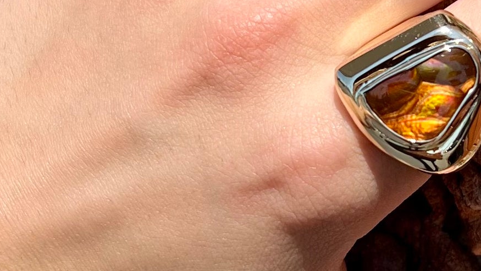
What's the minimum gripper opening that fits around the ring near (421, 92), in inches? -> 1.1in
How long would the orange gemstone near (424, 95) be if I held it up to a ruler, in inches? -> 0.8in
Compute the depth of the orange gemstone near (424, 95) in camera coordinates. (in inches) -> 9.2in
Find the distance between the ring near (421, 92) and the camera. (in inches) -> 9.2in
